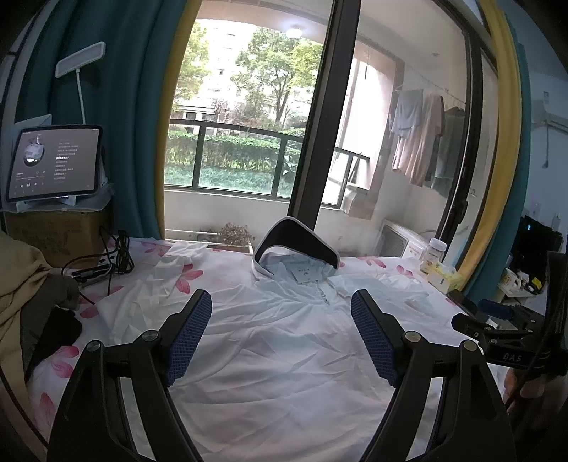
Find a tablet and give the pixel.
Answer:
[53,164]

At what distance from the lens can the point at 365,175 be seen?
2140 mm

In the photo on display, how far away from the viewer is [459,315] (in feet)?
0.52

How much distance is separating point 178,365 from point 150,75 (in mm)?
447

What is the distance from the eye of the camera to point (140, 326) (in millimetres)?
258

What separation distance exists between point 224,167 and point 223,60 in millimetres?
987

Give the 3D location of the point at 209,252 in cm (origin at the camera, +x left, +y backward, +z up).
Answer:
(17.3, -50.7, -4.7)

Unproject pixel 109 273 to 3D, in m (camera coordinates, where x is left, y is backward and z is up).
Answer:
(0.329, -0.318, -0.078)

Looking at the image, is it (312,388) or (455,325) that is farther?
(312,388)

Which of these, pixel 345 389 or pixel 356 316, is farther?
pixel 345 389

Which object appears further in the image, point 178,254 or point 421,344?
point 178,254

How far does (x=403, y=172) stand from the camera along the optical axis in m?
1.40

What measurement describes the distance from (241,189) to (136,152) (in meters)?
1.62

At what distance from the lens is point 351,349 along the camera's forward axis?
31.1 centimetres

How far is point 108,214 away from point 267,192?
1663mm

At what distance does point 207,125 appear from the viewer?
5.384ft

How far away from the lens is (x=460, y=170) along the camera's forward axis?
0.76m

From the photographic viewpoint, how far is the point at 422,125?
3.738 feet
